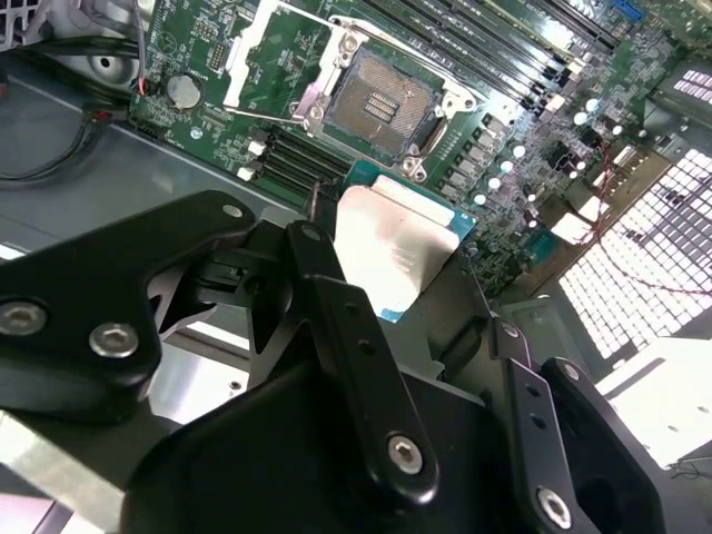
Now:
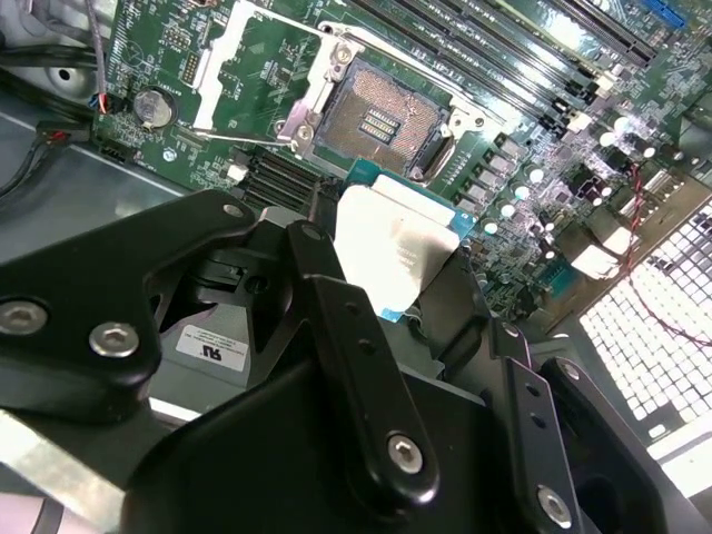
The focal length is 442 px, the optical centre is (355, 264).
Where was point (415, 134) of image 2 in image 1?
[412, 114]
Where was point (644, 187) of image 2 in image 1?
[613, 161]
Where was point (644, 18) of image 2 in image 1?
[609, 12]
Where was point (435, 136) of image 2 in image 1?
[430, 116]
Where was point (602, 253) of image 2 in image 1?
[578, 220]
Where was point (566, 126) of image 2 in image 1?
[544, 106]
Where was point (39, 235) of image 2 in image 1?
[92, 195]
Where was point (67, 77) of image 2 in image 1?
[107, 64]
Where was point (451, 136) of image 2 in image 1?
[443, 116]
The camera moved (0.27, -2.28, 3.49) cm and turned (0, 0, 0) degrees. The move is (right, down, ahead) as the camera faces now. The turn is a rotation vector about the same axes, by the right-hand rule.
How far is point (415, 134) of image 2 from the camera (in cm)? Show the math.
Same point in image 1: (412, 114)
Lens distortion: small
Without the rotation = (412, 114) rotated by (0, 0, 0) degrees = (412, 114)
Shift in y = 114 - 134 = -20 px
Pixels from centre = 114 - 264 = -150 px
Depth = (focal length * move down - pixels from centre * move ahead) / shift = (442 * (-2.28) - (-150) * 3.49) / (-20) = (-1007.76 - (-523.5)) / (-20) = -484.26 / (-20) = 24.2 cm
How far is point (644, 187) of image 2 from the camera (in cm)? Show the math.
Same point in image 1: (613, 161)
Lens distortion: small
Without the rotation = (613, 161) rotated by (0, 0, 0) degrees = (613, 161)
Shift in x = 613 - 644 = -31 px
Pixels from centre = 613 - 355 = 258 px
Depth = (focal length * move right - pixels from centre * move ahead) / shift = (442 * 0.27 - 258 * 3.49) / (-31) = (119.34 - 900.42) / (-31) = -781.08 / (-31) = 25.2 cm
